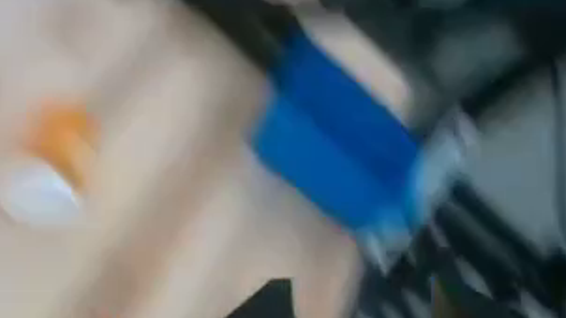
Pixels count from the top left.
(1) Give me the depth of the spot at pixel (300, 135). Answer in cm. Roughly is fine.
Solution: 52 cm
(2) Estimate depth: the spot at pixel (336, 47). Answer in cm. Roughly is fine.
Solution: 68 cm
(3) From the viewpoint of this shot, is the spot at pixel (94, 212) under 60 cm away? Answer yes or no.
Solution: yes
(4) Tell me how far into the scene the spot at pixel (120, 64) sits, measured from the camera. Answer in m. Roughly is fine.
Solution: 0.51 m
